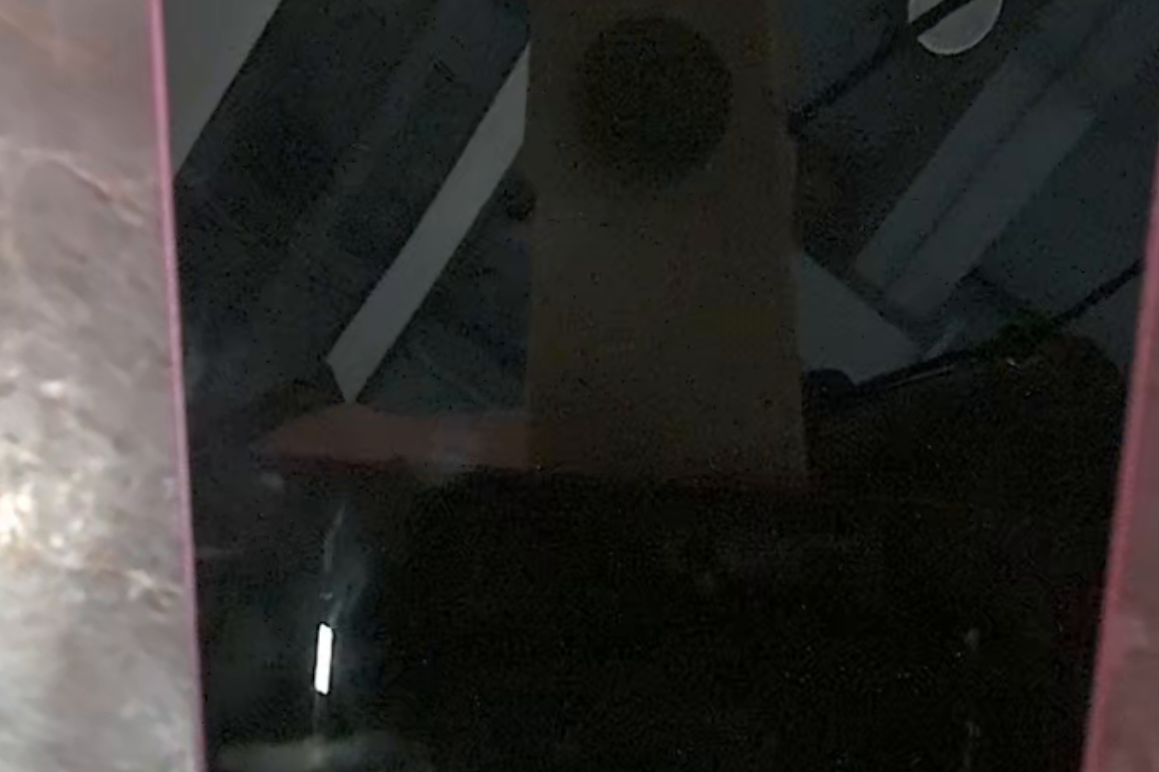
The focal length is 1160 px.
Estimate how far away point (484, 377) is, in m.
0.09
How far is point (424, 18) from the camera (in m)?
0.09
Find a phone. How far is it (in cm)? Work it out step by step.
Position in the image: (826, 372)
Edges: (192, 572), (1109, 572)
Apparent span = 1109 - 192 = 917 px
Actual span ~ 7.3 cm
Depth = focal length * actual span / apparent span = 1160 * 7.3 / 917 = 9.2 cm
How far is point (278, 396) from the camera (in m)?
0.09
